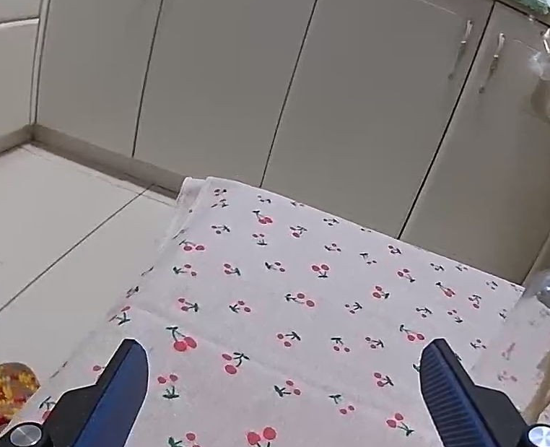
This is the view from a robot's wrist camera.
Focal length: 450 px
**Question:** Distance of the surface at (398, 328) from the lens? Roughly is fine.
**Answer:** roughly 277 mm

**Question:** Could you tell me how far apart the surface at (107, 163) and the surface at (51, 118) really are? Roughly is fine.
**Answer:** roughly 229 mm

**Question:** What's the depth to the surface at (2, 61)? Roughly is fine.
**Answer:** roughly 939 mm

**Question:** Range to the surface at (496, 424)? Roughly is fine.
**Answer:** roughly 74 mm

